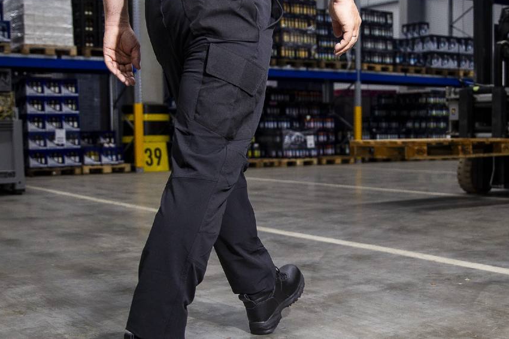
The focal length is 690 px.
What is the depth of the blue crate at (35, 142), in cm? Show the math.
Endpoints: (25, 141), (46, 141)
Physical size ~ 33.8 cm
Size in the image = 46 - 25 = 21 px
Depth = focal length * physical size / size in the image = 690 * 33.8 / 21 = 1110.6 cm
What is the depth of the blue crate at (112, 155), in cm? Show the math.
Endpoints: (100, 155), (122, 155)
Physical size ~ 36.9 cm
Size in the image = 122 - 100 = 22 px
Depth = focal length * physical size / size in the image = 690 * 36.9 / 22 = 1157.3 cm
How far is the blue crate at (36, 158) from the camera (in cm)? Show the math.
Endpoints: (25, 159), (47, 159)
Physical size ~ 33.6 cm
Size in the image = 47 - 25 = 22 px
Depth = focal length * physical size / size in the image = 690 * 33.6 / 22 = 1053.8 cm
